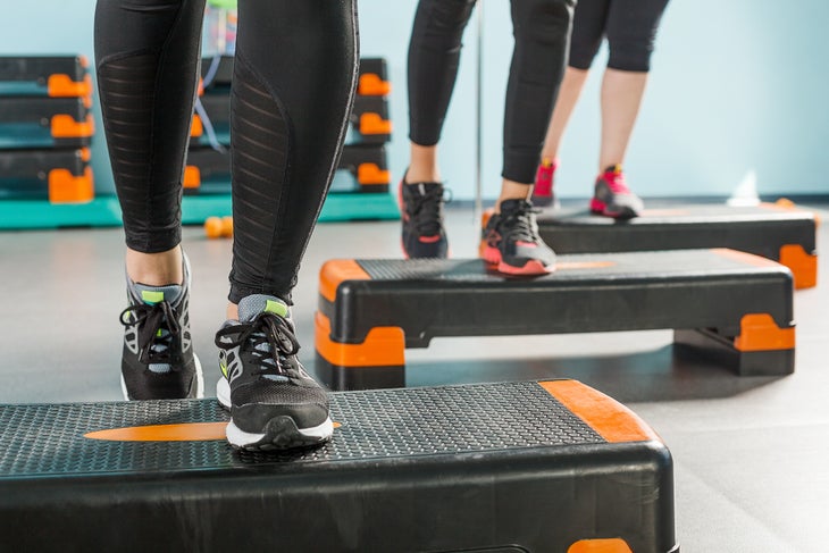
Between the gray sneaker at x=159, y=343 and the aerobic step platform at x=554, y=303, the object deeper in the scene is the aerobic step platform.
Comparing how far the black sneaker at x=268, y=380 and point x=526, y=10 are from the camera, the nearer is the black sneaker at x=268, y=380.
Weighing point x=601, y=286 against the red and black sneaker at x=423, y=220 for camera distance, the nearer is point x=601, y=286.
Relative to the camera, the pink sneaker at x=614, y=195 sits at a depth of 11 ft.
